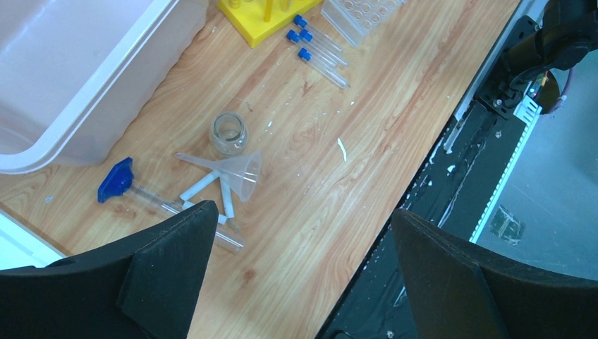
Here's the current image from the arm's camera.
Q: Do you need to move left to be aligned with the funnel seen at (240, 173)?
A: Yes.
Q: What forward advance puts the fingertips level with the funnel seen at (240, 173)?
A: 16.0 centimeters.
